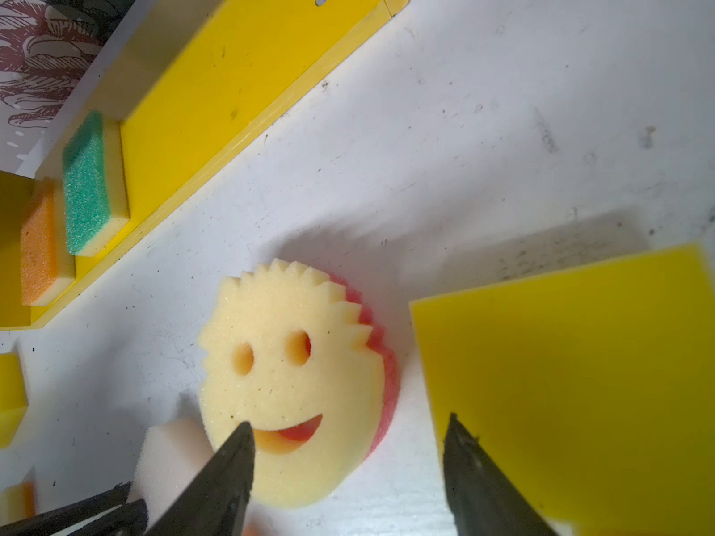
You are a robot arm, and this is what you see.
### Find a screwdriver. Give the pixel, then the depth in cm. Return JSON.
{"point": null, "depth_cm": null}

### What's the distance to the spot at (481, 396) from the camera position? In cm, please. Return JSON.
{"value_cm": 10.6}

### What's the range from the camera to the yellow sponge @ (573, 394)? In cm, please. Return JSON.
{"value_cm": 9.3}

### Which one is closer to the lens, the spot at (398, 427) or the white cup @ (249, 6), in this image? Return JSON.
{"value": null}

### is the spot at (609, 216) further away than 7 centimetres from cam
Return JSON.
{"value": true}

